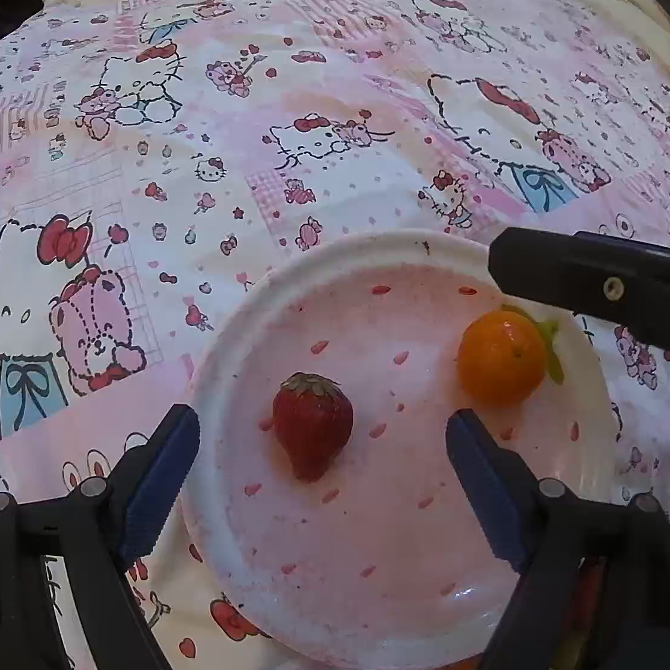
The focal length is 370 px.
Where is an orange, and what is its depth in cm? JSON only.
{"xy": [501, 358], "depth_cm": 14.2}
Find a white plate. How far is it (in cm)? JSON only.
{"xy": [223, 349], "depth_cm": 14.6}
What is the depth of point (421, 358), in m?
0.173
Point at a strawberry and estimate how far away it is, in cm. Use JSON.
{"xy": [313, 424], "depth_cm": 13.4}
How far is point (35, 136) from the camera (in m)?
0.196
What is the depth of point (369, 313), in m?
0.175
